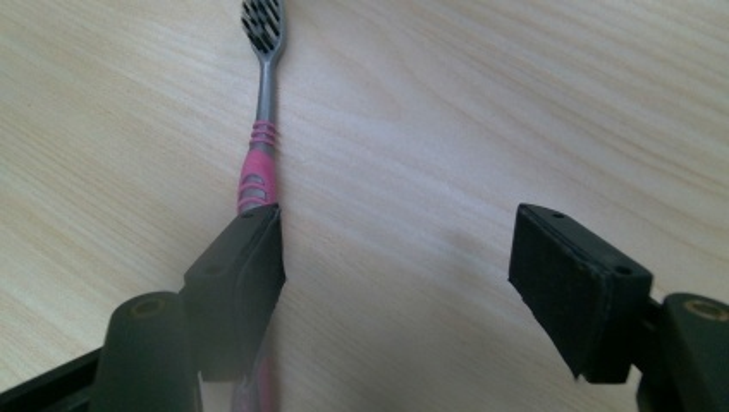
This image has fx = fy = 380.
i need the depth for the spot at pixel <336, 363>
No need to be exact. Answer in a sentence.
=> From the look of it, the spot at pixel <336, 363> is 13 cm from the camera.
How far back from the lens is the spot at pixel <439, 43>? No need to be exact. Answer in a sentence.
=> The spot at pixel <439, 43> is at a depth of 15 cm.
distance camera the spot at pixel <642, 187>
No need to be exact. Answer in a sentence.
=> From the lens, the spot at pixel <642, 187> is about 14 cm away.
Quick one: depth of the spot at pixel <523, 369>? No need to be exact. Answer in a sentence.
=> The spot at pixel <523, 369> appears at a camera distance of 13 cm.
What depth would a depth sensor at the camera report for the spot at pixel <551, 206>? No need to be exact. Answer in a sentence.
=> From where the picture was taken, the spot at pixel <551, 206> is about 14 cm away.
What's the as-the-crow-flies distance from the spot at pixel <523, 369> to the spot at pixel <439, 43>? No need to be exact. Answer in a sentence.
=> The segment joining the spot at pixel <523, 369> and the spot at pixel <439, 43> has a length of 12 cm.
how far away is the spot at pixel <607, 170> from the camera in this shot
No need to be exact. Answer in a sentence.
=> The spot at pixel <607, 170> is at a depth of 14 cm.
